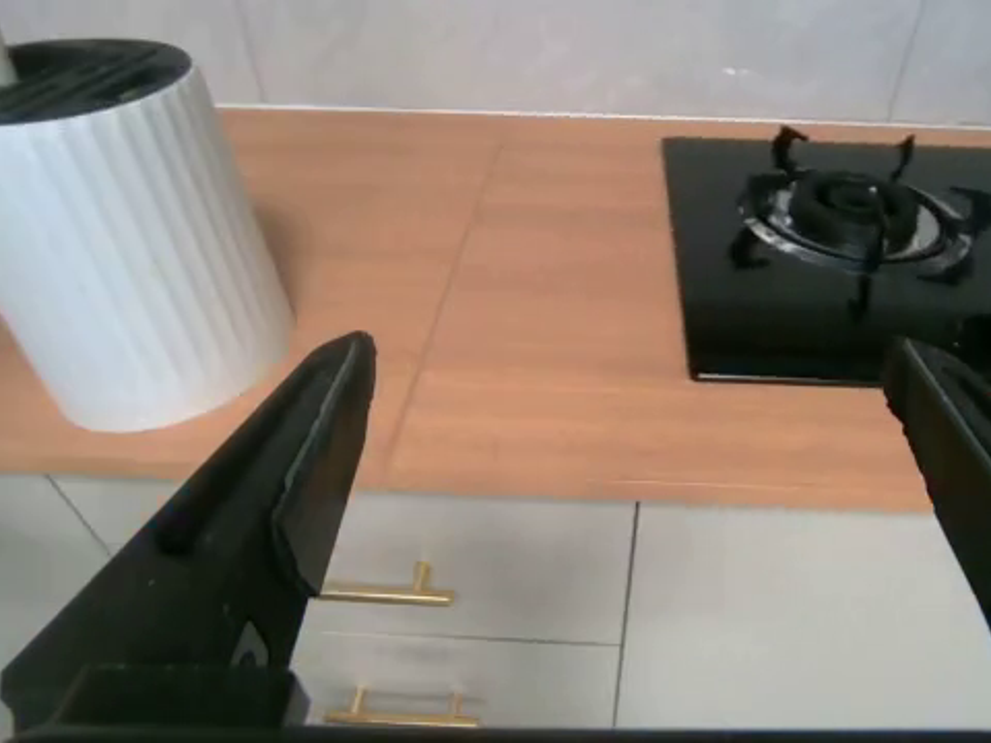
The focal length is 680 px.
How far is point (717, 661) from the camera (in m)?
0.60
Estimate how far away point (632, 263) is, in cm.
57.7
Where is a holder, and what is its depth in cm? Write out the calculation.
Location: (110, 228)
Edges: (30, 45), (173, 421)
Span in pixels = √((173 − 30)² + (421 − 45)²) = 402 px
Actual span ≈ 23.3 cm
Distance = focal length × actual span ÷ span in pixels = 680 × 23.3 ÷ 402 = 39.4 cm
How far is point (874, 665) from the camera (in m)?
0.60
